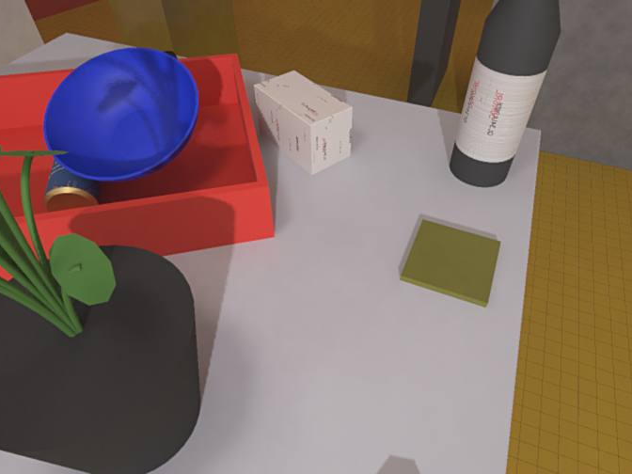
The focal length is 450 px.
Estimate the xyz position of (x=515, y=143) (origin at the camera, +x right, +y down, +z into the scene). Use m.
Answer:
(0.237, -0.111, 0.524)

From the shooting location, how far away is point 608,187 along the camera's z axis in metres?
1.670

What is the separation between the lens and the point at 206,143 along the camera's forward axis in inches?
24.83

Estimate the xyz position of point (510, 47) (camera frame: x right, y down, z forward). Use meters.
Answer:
(0.193, -0.188, 0.439)

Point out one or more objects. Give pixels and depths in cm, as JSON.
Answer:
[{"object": "box", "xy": [304, 120], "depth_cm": 53.8}, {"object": "bowl", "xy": [121, 115], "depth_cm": 56.4}, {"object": "tile", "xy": [452, 262], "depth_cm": 47.1}]

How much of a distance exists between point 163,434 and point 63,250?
13.9 centimetres

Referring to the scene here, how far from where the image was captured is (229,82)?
2.219 feet

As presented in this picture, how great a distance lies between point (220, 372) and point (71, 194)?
256mm

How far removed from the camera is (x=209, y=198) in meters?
0.453

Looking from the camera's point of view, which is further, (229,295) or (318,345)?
(229,295)

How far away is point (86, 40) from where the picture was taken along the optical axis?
859mm

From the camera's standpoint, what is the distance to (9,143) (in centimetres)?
63.5

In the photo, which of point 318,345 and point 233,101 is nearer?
point 318,345

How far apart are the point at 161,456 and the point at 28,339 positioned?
0.413 ft

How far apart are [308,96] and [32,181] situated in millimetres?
357

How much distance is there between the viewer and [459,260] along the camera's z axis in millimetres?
473

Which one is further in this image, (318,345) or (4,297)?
(318,345)

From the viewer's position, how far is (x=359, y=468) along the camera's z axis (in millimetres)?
345
